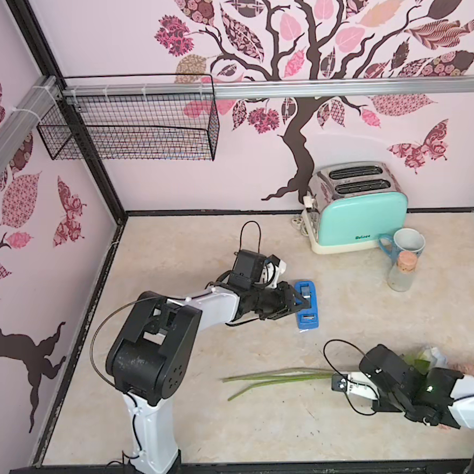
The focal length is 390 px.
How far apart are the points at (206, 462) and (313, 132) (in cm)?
84.2
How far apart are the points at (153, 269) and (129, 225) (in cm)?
21.7
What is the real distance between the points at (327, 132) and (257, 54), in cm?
28.3
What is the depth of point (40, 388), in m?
0.88
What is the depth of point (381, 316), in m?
1.00
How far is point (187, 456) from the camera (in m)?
0.80
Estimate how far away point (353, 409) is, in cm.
72.6
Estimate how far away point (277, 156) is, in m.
1.13
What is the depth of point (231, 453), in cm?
80.0
